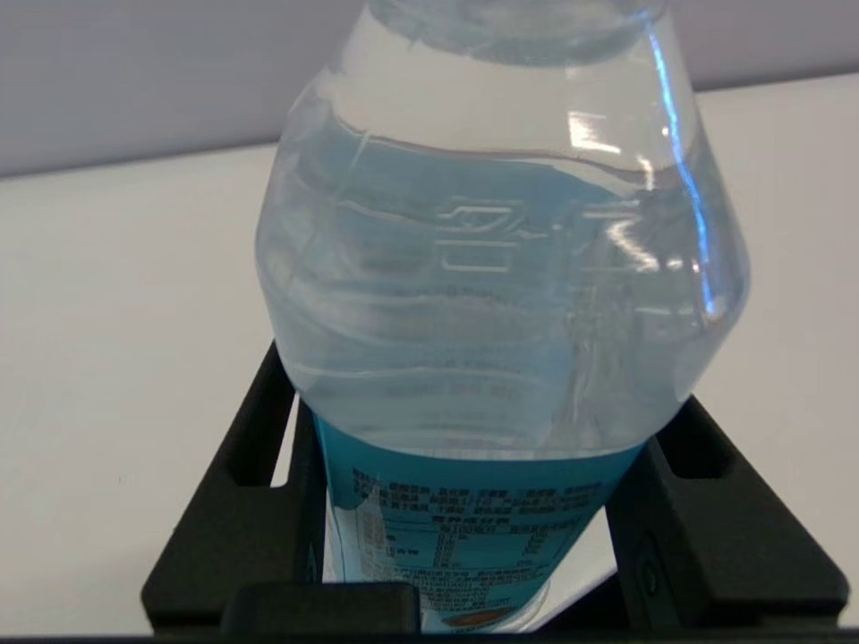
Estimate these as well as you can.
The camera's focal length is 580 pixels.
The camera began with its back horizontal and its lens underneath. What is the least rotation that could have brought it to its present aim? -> Around 43 deg.
